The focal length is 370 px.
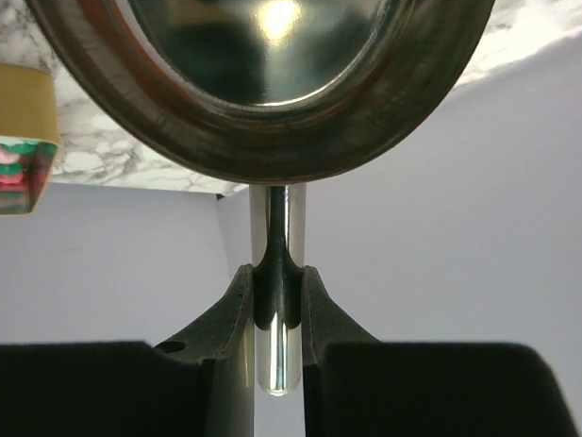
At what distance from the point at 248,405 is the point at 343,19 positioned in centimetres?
11.2

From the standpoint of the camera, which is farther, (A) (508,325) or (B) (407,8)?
(A) (508,325)

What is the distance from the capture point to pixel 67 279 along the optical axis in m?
0.480

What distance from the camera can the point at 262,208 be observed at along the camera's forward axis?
0.393 feet

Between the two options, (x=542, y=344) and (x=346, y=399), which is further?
(x=542, y=344)

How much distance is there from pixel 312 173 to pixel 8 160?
1.119 feet

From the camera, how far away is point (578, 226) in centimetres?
34.5

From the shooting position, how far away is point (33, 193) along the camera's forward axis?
378mm

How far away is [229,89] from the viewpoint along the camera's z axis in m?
0.117

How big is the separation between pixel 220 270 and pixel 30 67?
46.8 cm

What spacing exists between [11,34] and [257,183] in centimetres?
20.8

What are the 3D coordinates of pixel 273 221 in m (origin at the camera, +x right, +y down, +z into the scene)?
(-0.006, 0.001, 0.121)

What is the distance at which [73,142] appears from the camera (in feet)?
1.174

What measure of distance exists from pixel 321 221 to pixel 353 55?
430 mm

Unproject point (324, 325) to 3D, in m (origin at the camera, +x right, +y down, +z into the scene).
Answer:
(0.008, 0.025, 0.085)

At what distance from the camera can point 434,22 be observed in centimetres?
10.7

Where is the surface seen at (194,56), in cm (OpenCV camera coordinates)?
(-2.9, -4.9, 11.3)

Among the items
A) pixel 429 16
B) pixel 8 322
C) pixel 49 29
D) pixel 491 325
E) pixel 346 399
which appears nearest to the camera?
pixel 346 399

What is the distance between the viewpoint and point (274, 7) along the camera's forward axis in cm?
11.3

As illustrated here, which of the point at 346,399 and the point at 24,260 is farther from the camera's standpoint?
the point at 24,260

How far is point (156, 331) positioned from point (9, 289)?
194 mm

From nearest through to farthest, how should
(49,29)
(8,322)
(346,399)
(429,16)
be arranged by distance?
(346,399) < (49,29) < (429,16) < (8,322)

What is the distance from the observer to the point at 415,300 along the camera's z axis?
0.445 metres
